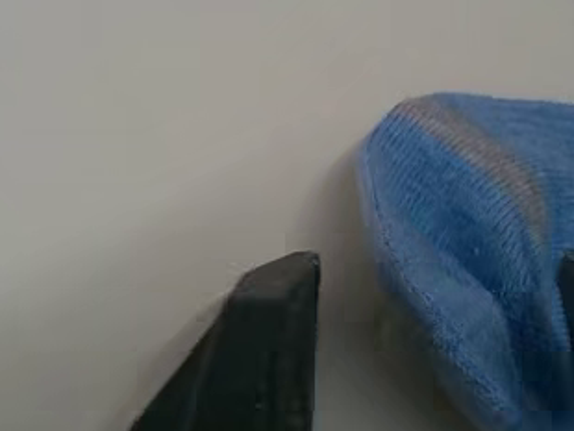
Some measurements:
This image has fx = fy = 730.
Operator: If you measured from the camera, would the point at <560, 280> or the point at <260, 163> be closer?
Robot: The point at <560, 280>.
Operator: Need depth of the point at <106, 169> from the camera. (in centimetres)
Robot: About 11.0 cm.
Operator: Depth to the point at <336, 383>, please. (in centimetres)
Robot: About 10.2 cm.
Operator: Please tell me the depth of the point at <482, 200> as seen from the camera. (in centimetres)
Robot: About 9.8 cm.
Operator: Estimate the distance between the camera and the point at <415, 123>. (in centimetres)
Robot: About 10.2 cm.
